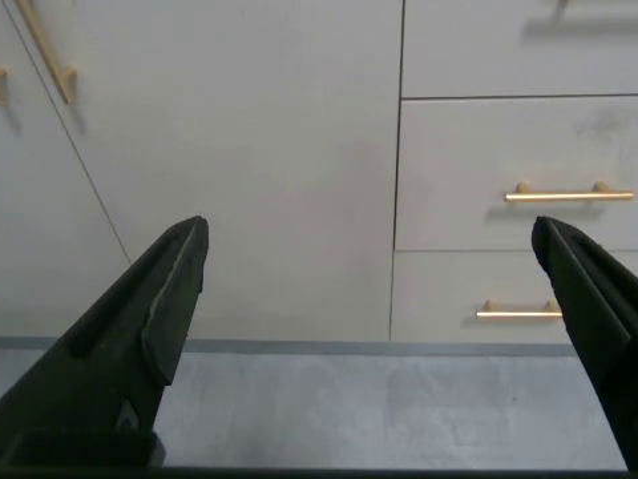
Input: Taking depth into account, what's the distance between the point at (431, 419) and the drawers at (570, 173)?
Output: About 449 millimetres
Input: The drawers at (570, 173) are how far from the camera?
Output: About 517 millimetres
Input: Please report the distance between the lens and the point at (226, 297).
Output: About 745 millimetres
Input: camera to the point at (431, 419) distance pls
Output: About 719 millimetres
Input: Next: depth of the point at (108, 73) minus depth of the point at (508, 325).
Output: About -245 millimetres
